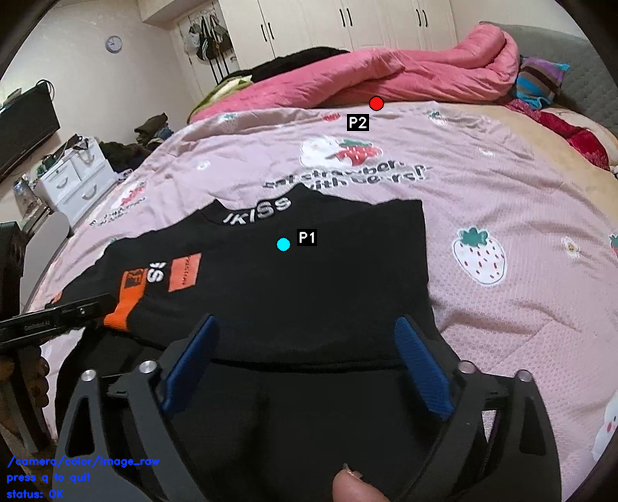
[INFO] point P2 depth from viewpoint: 69.3 centimeters
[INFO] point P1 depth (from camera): 23.8 centimeters
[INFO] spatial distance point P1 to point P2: 74.5 centimeters
